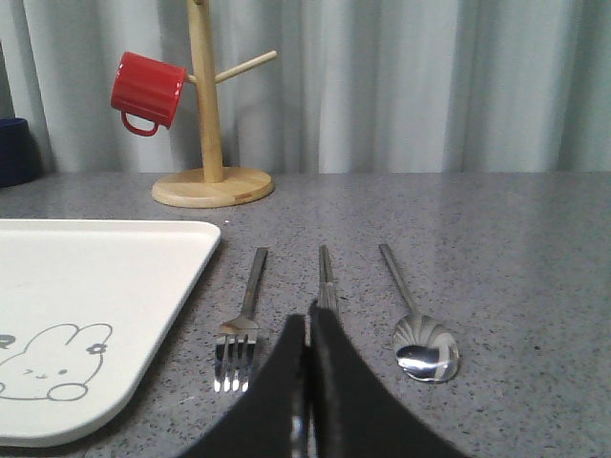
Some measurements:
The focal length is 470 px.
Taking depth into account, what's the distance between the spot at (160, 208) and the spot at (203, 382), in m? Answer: 0.306 meters
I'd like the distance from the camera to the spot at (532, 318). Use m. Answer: 0.316 meters
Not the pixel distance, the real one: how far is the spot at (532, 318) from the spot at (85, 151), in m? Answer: 0.625 meters
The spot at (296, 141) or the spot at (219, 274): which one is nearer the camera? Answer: The spot at (219, 274)
